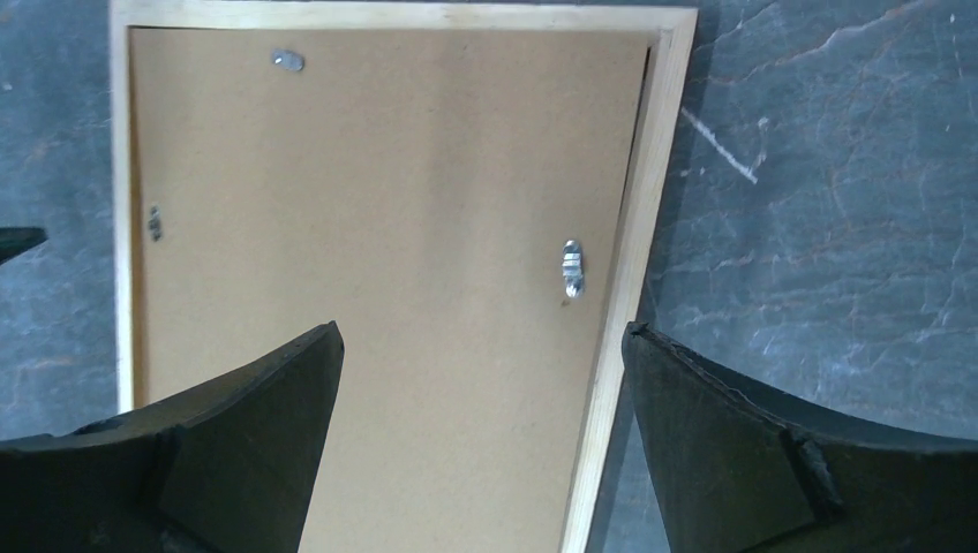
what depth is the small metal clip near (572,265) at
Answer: 221 millimeters.
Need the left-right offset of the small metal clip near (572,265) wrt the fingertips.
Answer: Right: 40 millimeters.
